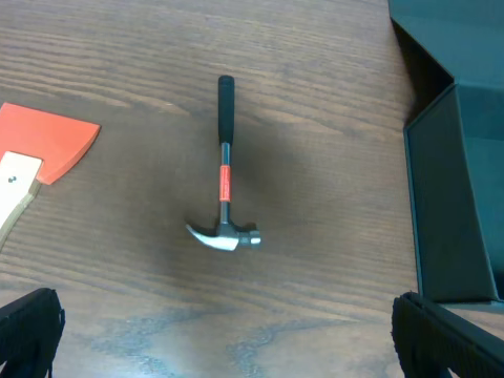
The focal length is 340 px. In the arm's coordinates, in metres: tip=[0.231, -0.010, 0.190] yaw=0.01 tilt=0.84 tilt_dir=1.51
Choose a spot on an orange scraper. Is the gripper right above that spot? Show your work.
Orange scraper: pixel (42, 141)
Spot straight below the gripper: (207, 319)
Error right in the image ≈ -0.158 m
Error up in the image ≈ 0.155 m
Image right, in the arm's axes = (cos(yaw), sin(yaw)) = (cos(0.01), sin(0.01)) = (1.000, 0.010)
Image up, in the arm's axes = (-sin(yaw), cos(yaw)) = (-0.010, 1.000)
Move = error right × image right + error up × image up = -0.158 × (1.000, 0.010) + 0.155 × (-0.010, 1.000) = (-0.160, 0.153) m
New position = tip + move = (0.231, -0.010) + (-0.160, 0.153) = (0.071, 0.143) m
Distance to move = √((-0.160)² + 0.153²) = 0.221 m
Lined up (within 0.02 m)? 0.221 ≥ 0.02, so no
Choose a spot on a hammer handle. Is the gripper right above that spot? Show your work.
Hammer handle: pixel (227, 82)
Spot straight below the gripper: (207, 319)
Error right in the image ≈ 0.013 m
Error up in the image ≈ 0.233 m
Image right, in the arm's axes = (cos(yaw), sin(yaw)) = (cos(0.01), sin(0.01)) = (1.000, 0.010)
Image up, in the arm's axes = (-sin(yaw), cos(yaw)) = (-0.010, 1.000)
Move = error right × image right + error up × image up = 0.013 × (1.000, 0.010) + 0.233 × (-0.010, 1.000) = (0.011, 0.233) m
New position = tip + move = (0.231, -0.010) + (0.011, 0.233) = (0.242, 0.223) m
Distance to move = √(0.011² + 0.233²) = 0.233 m
Lined up (within 0.02 m)? 0.233 ≥ 0.02, so no
